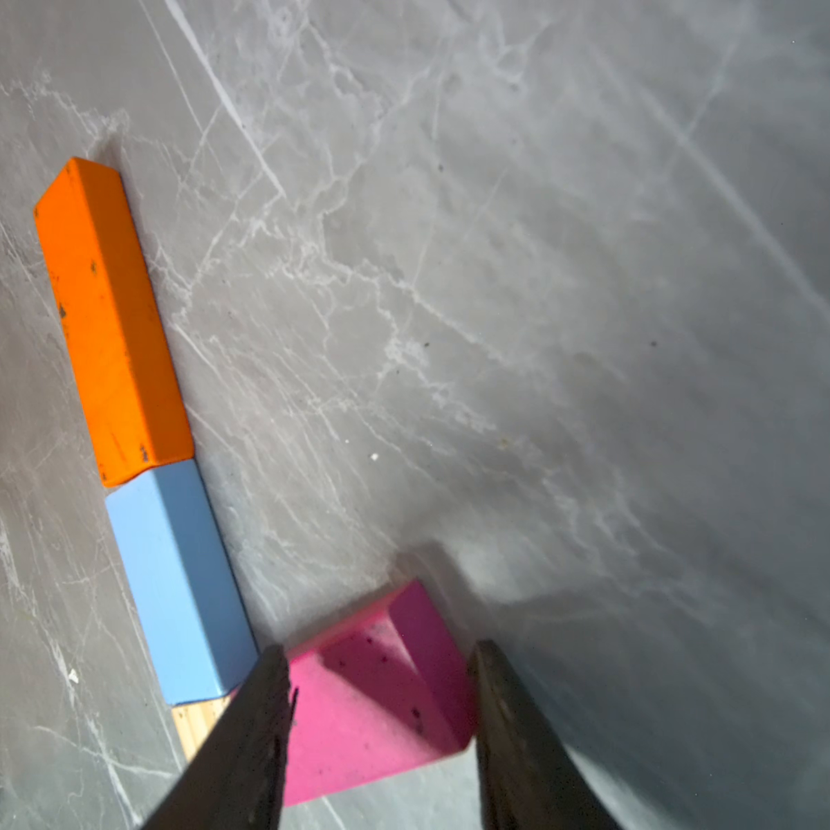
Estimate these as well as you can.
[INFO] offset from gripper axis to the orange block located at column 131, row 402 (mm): 71 to the left, 30 up
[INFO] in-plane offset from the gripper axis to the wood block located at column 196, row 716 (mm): 52 to the left, 42 down
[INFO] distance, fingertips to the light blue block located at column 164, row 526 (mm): 71
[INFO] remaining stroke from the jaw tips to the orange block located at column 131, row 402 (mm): 54
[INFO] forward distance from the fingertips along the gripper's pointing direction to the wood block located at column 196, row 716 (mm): 17
